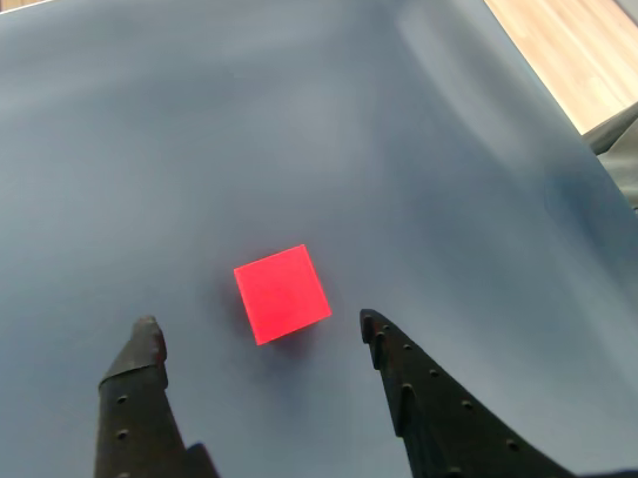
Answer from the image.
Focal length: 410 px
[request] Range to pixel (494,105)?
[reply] 252 mm
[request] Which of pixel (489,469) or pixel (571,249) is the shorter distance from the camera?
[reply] pixel (489,469)
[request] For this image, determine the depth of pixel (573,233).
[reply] 227 mm
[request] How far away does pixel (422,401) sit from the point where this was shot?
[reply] 92 mm
